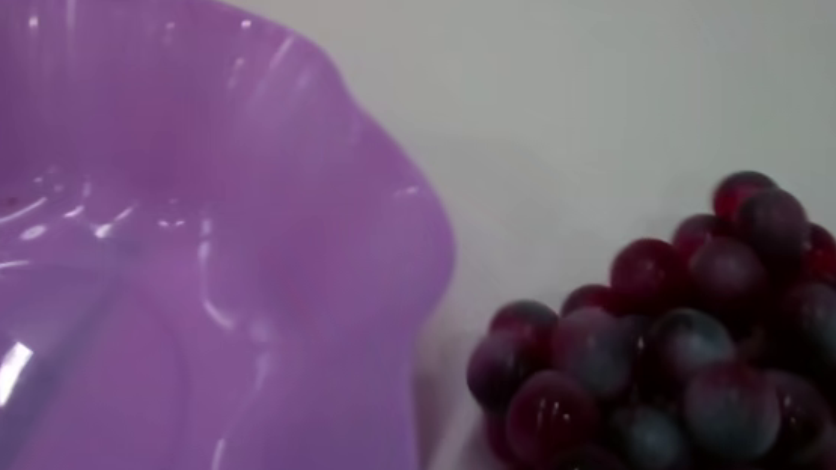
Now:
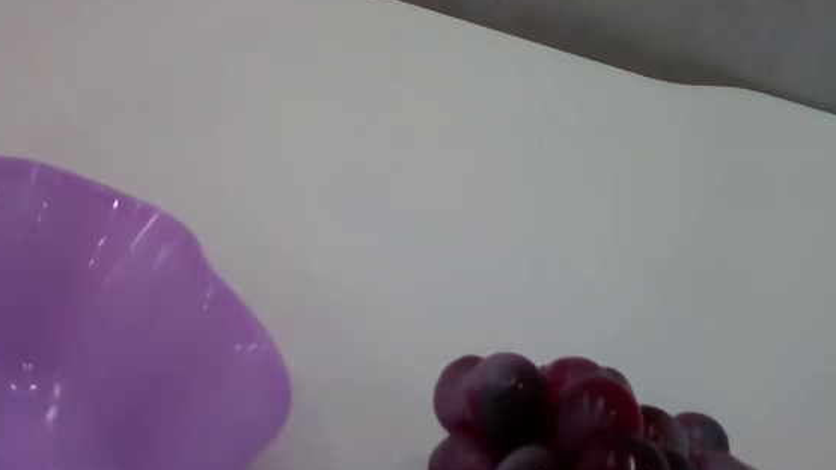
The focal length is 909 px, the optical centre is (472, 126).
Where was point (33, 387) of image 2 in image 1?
[180, 224]
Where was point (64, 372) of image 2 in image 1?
[212, 208]
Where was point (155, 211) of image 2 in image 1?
[290, 33]
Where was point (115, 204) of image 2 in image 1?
[245, 24]
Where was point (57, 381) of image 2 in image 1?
[207, 218]
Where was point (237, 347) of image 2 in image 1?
[392, 189]
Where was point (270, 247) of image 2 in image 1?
[417, 59]
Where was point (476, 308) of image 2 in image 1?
[651, 123]
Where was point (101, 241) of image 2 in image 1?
[235, 64]
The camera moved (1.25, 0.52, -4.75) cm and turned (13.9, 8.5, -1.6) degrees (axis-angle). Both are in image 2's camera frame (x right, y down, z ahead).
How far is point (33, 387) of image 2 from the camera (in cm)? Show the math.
Match in image 1: (180, 224)
Lens distortion: small
Corrected for the turn = (180, 224) rotated by (-13.9, -8.5, 1.6) degrees = (-7, 461)
Disparity in y = 461 − 387 = 74 px
Pixels from centre = 461 − 126 = 335 px
Depth = (focal length × move down − pixels from centre × move ahead) / disparity = (909 × 0.52 − 335 × (-4.75)) / 74 = (472.68 − (-1591.25)) / 74 = 2063.93 / 74 = 27.9 cm
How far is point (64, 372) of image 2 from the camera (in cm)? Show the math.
Match in image 1: (212, 208)
Lens distortion: small
Corrected for the turn = (212, 208) rotated by (-13.9, -8.5, 1.6) degrees = (33, 442)
Disparity in y = 442 − 372 = 70 px
Pixels from centre = 442 − 126 = 316 px
Depth = (focal length × move down − pixels from centre × move ahead) / disparity = (909 × 0.52 − 316 × (-4.75)) / 70 = (472.68 − (-1501)) / 70 = 1973.68 / 70 = 28.2 cm
